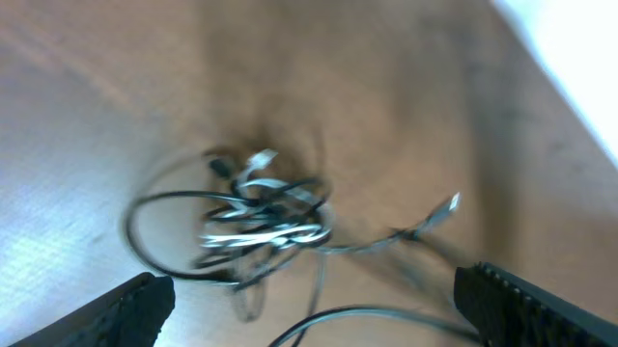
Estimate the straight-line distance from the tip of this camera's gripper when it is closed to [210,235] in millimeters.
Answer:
224

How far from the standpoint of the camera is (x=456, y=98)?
1.317 feet

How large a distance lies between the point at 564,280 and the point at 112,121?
2.507 feet

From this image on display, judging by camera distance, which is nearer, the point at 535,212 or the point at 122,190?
the point at 122,190

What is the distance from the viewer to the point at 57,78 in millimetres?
231

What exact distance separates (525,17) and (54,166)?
0.575m

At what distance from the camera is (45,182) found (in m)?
0.237

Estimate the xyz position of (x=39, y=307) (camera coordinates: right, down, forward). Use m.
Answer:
(-0.218, 0.107, 0.249)

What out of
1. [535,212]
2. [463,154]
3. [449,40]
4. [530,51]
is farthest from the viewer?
[535,212]

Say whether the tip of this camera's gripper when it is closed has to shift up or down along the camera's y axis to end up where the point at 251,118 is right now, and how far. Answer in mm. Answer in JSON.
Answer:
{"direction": "up", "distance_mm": 86}

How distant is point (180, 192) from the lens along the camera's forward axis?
27.9cm

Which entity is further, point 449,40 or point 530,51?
point 530,51

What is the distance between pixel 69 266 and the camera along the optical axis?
9.93 inches

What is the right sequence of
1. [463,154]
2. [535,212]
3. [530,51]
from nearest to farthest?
[463,154], [530,51], [535,212]

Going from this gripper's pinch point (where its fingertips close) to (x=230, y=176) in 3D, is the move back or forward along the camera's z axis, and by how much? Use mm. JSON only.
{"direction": "forward", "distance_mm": 200}

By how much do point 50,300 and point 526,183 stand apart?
24.01 inches

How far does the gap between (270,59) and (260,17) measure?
1.46 inches

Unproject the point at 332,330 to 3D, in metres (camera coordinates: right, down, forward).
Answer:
(0.025, 0.187, 0.374)

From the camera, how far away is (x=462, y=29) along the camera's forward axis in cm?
38.8

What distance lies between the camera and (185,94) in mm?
269

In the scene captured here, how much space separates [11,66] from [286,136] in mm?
212

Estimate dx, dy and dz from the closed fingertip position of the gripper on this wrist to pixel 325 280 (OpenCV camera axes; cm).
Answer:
(1.7, 8.8, 26.3)

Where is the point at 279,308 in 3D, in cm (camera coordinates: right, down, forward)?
(-3.5, 14.7, 34.0)

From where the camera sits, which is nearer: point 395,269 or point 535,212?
point 395,269

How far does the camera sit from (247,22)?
0.922ft

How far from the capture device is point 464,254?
0.454m

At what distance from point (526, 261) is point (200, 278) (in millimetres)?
525
